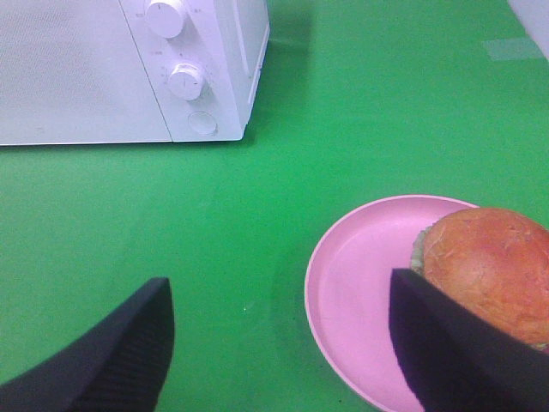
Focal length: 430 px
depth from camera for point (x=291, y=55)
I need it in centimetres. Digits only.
68.7
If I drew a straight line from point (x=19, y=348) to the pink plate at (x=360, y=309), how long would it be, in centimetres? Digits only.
31.7
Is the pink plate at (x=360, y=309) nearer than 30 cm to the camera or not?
no
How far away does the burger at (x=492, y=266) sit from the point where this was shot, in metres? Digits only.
0.285
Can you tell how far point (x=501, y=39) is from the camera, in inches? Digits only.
25.5
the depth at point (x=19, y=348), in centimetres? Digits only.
40.2
